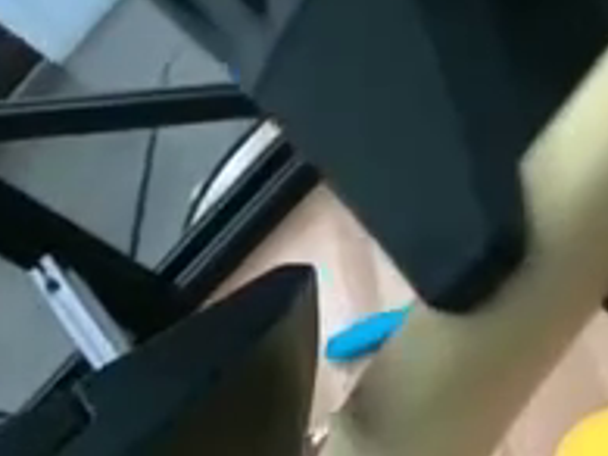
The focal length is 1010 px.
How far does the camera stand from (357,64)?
0.10 meters

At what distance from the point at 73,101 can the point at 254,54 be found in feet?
1.92

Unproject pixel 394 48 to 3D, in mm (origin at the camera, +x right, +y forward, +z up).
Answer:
(9, 97, 17)

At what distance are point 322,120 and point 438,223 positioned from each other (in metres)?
0.02

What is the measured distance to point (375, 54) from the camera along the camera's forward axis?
0.10 meters

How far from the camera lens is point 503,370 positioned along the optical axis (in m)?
0.10

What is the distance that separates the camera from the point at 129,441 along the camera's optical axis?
0.07m

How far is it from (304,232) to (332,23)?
0.58 metres

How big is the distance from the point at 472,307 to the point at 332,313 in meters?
0.50

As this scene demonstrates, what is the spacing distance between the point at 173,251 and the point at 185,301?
0.05 m

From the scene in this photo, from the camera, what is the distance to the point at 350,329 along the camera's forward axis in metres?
0.56

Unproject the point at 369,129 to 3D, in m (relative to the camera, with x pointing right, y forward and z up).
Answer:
(0.007, 0.100, 0.010)

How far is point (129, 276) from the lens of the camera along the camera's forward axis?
754mm

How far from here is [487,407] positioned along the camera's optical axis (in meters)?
0.10

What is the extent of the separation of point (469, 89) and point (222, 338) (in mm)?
31

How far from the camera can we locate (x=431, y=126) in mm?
94

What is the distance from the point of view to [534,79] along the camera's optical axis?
0.12m

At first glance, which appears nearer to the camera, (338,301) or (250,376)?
(250,376)

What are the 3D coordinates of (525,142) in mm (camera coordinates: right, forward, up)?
(21, 94, 8)
